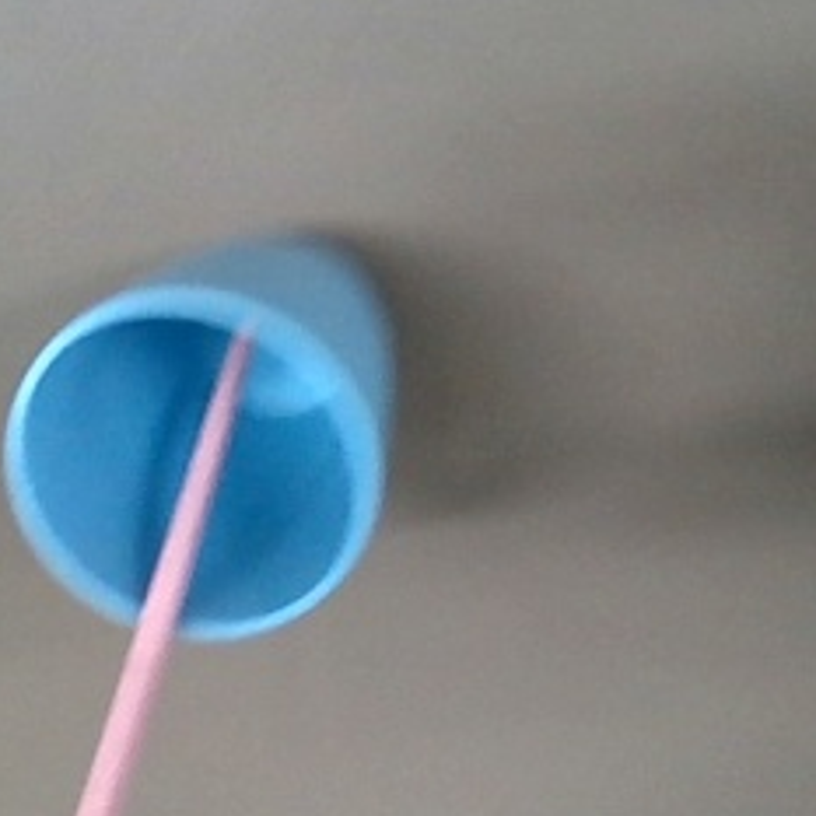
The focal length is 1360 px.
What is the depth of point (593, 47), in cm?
33.8
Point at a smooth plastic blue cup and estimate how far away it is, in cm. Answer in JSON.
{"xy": [110, 404], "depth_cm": 33.7}
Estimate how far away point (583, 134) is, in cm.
34.6
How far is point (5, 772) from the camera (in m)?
0.46
